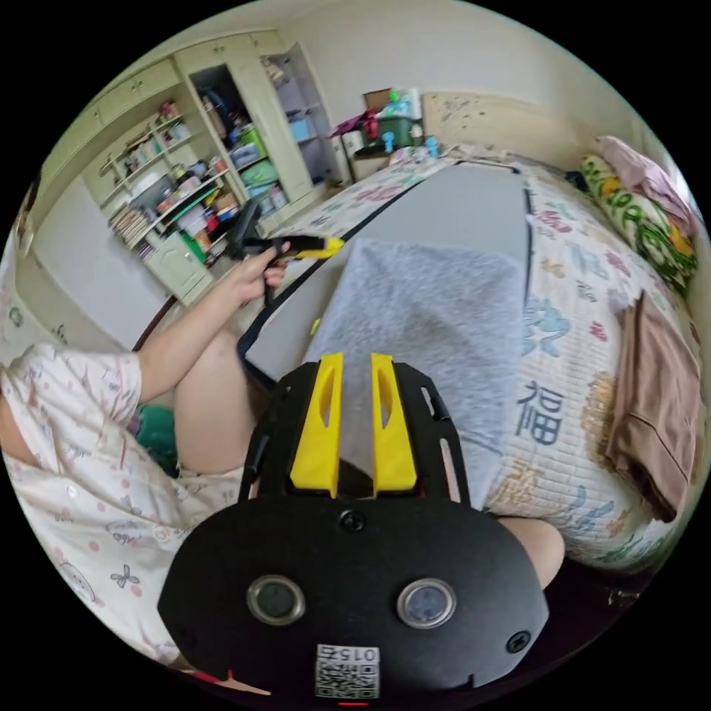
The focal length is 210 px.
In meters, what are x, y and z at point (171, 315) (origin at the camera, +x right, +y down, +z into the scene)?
(-2.349, -0.589, 2.097)

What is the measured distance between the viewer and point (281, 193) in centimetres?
226.4

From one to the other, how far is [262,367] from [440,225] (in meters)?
0.66

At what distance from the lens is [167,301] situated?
220.7cm

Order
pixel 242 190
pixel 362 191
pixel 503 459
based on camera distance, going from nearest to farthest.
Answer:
pixel 503 459
pixel 362 191
pixel 242 190

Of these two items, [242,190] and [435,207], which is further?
[242,190]

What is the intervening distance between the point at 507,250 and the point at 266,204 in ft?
9.85

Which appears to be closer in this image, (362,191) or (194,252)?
(362,191)

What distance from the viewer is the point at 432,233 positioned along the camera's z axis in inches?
20.96

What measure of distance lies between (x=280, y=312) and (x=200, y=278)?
7.741 feet

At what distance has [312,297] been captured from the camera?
51.3 centimetres

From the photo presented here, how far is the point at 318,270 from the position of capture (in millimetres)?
577

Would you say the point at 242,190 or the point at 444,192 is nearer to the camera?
the point at 444,192

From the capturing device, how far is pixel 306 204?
8.312 ft

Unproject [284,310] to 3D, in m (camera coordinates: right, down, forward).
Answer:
(-0.174, -0.131, 0.521)

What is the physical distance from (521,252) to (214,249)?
11.031ft

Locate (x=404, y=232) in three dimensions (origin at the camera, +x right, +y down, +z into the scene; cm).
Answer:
(16.5, -40.0, 57.1)

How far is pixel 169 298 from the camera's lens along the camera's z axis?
2202mm

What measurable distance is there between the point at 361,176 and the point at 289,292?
2.26 metres

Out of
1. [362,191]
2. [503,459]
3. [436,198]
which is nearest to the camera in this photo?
[503,459]

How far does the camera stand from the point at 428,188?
29.81 inches

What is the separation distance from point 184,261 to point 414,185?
242.3 centimetres

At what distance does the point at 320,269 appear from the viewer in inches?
22.78
